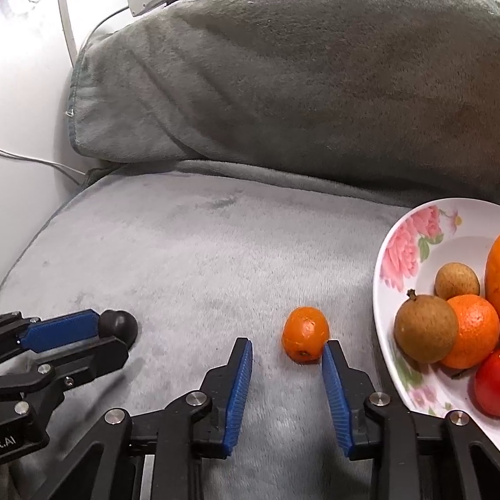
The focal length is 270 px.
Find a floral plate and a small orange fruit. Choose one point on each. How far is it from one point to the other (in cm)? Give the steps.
Floral plate: pixel (410, 247), depth: about 14.1 cm
Small orange fruit: pixel (305, 334), depth: about 12.2 cm
Difference in the image plane: about 7.5 cm
Depth difference = 14.1 - 12.2 = 1.9 cm
Straight-line distance = sqrt(difference in the image plane^2 + depth difference^2) = sqrt(7.5^2 + 1.9^2) = 7.7 cm
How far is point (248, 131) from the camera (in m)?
0.214
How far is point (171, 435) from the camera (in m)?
0.058
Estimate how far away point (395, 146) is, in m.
0.167
